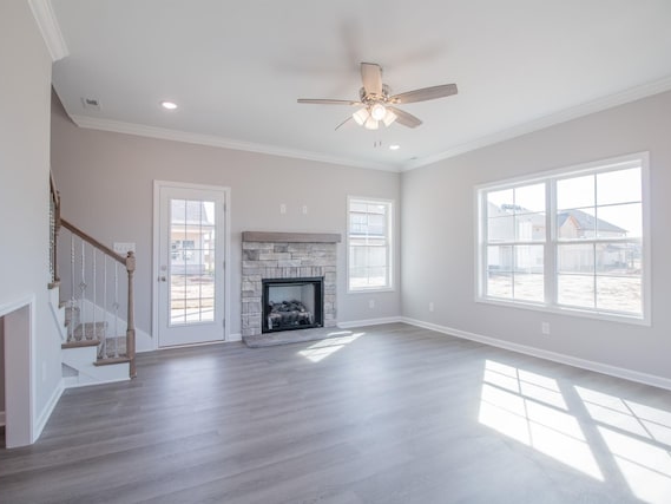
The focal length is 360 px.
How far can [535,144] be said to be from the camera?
4468mm

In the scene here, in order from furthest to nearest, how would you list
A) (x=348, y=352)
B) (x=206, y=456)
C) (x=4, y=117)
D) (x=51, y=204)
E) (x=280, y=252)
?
(x=280, y=252) > (x=348, y=352) > (x=51, y=204) > (x=206, y=456) > (x=4, y=117)

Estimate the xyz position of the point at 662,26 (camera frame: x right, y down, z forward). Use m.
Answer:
(2.32, -1.60, 2.60)

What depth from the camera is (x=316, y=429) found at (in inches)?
102

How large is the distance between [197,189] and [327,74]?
2590 millimetres

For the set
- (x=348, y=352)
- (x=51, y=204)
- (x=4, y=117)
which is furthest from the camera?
(x=348, y=352)

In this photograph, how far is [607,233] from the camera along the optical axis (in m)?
3.92

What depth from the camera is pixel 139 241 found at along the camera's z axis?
178 inches

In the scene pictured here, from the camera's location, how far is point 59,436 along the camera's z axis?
244cm

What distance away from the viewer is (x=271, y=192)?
17.8ft

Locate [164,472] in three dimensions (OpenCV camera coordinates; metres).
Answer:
(-1.01, 1.29, 2.06)

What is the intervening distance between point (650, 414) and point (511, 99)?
3081 mm

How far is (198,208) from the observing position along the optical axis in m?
4.90

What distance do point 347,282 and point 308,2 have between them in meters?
4.36

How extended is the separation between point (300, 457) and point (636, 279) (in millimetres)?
3730

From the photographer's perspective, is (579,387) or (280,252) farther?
(280,252)

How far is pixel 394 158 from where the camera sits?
6035 mm

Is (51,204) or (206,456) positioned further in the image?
(51,204)

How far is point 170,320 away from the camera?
185 inches

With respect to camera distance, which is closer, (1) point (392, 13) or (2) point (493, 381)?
(1) point (392, 13)

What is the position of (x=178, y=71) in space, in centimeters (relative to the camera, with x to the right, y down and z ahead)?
(-141, -162, 315)

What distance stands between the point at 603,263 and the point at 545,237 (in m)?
0.67

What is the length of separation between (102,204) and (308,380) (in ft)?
10.9
